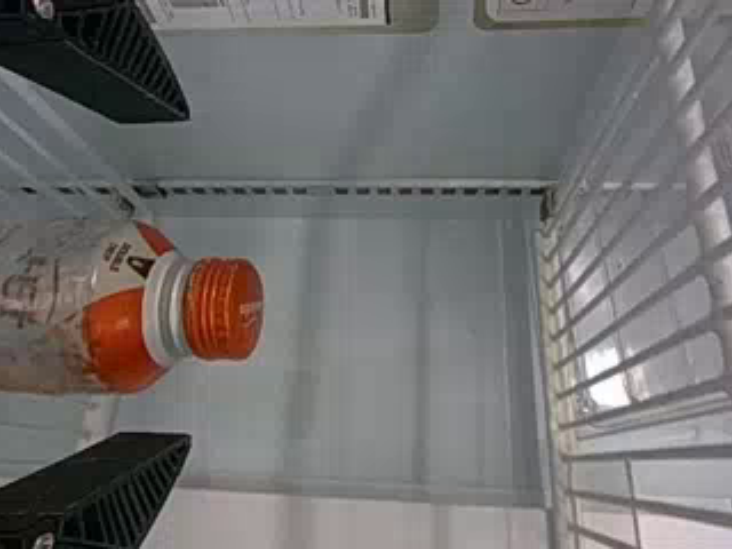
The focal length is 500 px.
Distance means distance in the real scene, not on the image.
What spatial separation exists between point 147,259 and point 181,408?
0.183m

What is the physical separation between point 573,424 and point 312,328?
0.172m

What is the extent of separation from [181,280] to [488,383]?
0.213 meters

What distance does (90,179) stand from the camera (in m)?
0.298

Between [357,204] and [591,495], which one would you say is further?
[357,204]

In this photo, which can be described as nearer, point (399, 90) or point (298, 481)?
point (399, 90)

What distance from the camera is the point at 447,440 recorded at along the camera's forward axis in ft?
1.006

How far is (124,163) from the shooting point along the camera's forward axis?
31.9 centimetres

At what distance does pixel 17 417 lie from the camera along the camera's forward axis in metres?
0.263

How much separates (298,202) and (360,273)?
0.216ft

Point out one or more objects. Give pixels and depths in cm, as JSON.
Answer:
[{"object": "orange-capped bottle", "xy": [28, 303], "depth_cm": 16.1}]

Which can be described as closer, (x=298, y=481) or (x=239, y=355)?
(x=239, y=355)

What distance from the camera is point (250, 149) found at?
299 millimetres

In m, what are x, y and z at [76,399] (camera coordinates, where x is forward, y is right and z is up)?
(0.297, -0.173, -0.075)

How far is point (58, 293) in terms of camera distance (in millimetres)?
161

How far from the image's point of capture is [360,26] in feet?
0.689

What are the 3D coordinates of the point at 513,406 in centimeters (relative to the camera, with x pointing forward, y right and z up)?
(31.1, 9.3, -8.3)

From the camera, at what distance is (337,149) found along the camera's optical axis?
294mm
